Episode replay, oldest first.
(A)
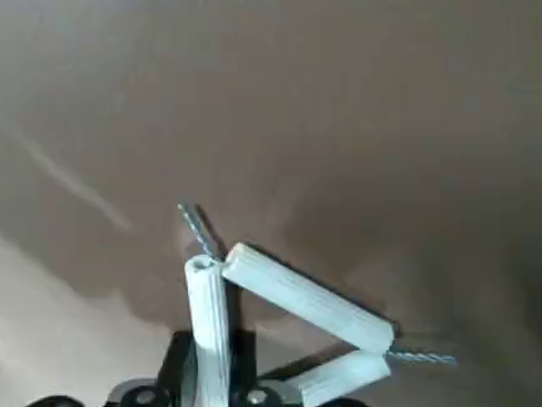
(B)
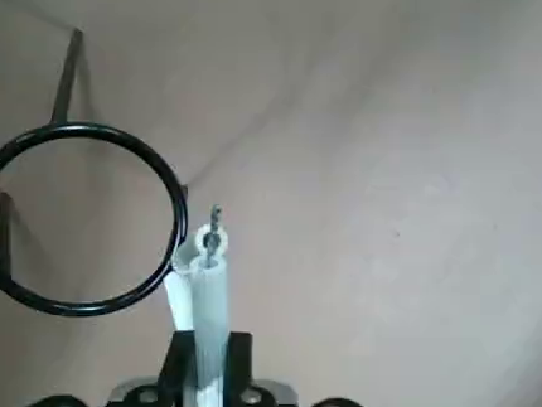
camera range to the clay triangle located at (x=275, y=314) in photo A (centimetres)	15
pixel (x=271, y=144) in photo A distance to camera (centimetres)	13
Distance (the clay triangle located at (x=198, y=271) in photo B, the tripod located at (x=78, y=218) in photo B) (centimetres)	20
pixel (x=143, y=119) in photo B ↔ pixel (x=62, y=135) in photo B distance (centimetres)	12
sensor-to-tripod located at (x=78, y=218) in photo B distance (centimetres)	31
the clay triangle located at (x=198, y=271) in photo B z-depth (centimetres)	14
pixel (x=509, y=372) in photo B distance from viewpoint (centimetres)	49
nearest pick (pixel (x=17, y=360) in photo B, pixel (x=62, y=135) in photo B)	pixel (x=62, y=135) in photo B
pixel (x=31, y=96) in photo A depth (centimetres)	12
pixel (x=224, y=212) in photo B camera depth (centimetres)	34
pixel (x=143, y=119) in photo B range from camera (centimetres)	30
